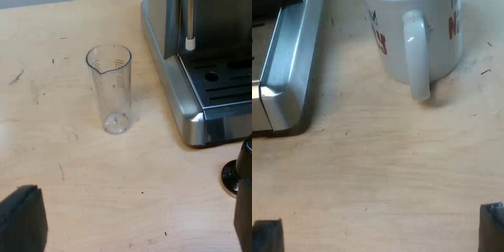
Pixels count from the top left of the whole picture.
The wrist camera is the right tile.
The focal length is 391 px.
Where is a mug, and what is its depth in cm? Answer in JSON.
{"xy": [417, 29], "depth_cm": 29.8}
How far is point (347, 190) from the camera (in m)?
0.33
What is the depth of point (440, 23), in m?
0.32
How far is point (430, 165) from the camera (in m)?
0.32
